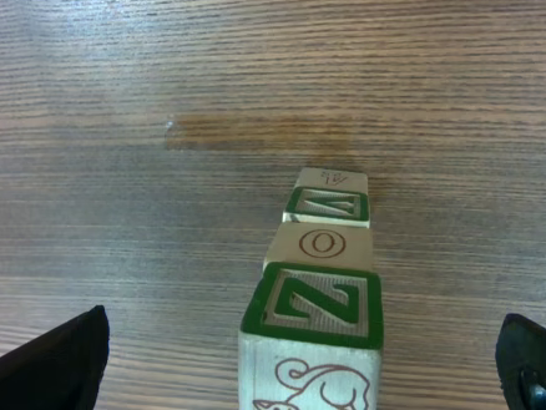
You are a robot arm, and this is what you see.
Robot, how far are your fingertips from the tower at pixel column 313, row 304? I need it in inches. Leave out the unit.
0.3
